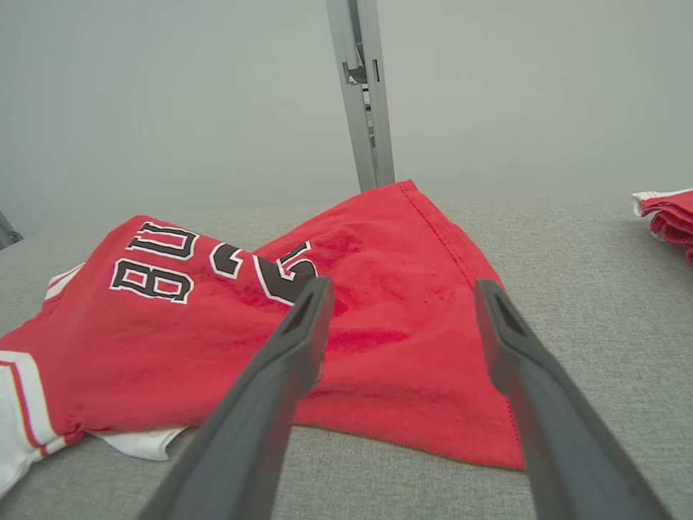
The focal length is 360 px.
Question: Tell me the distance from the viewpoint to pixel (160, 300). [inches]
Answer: roughly 10.2in

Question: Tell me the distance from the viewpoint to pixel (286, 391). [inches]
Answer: roughly 3.0in

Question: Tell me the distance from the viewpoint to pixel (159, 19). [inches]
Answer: roughly 25.6in

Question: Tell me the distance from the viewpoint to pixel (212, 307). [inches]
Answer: roughly 9.7in

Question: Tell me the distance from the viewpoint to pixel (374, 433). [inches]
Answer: roughly 7.4in

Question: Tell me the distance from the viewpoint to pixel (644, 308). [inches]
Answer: roughly 8.6in

